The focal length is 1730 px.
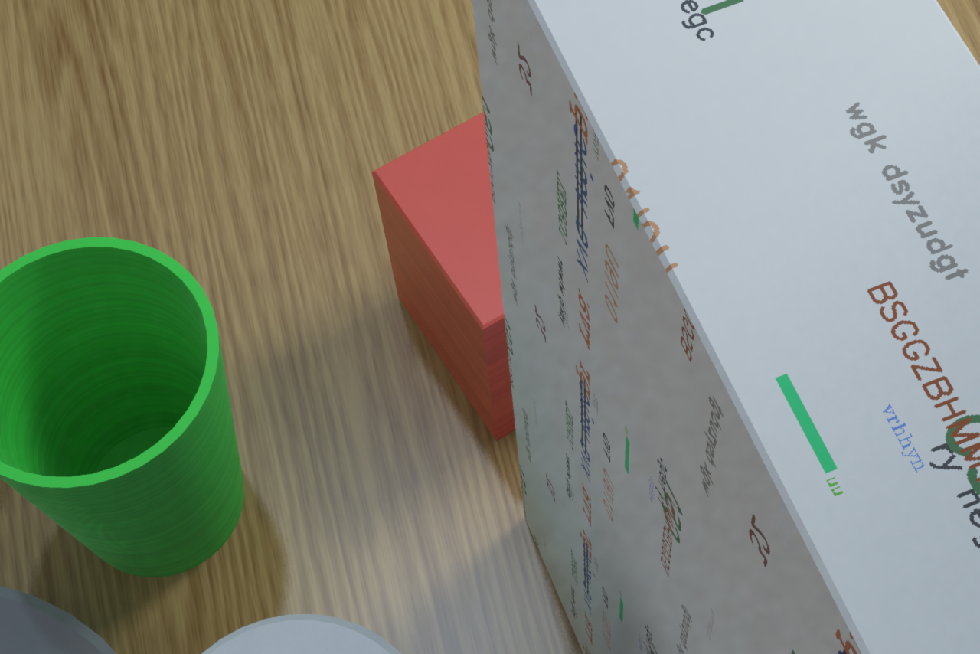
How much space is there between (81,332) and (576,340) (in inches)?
8.53

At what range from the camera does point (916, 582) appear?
22.0cm

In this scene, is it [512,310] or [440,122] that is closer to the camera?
[512,310]

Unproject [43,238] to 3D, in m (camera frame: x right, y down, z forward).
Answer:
(-0.153, -0.030, 0.591)

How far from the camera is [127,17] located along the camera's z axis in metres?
0.63

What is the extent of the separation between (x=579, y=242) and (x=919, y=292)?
7.3 cm

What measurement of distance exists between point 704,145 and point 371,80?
1.229 feet

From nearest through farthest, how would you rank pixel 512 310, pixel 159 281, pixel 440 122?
pixel 512 310 < pixel 159 281 < pixel 440 122

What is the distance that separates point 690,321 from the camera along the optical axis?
0.789 feet

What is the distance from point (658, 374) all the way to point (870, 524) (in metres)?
0.06

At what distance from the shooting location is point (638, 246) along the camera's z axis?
0.838ft

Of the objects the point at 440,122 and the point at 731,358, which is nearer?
the point at 731,358

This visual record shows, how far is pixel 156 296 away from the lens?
19.17 inches

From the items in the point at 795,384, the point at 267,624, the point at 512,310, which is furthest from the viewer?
the point at 512,310

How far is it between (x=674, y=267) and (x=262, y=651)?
168mm

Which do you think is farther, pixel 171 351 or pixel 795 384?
pixel 171 351

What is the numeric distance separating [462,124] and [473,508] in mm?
119

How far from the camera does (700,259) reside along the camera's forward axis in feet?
0.80

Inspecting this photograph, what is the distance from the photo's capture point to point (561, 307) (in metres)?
0.34

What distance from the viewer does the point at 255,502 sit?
1.776 feet

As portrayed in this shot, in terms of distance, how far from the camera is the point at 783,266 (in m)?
0.24

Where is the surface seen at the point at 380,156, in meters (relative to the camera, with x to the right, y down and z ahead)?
(-0.038, -0.059, 0.600)

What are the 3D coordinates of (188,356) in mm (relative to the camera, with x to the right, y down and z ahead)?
(-88, 9, 506)
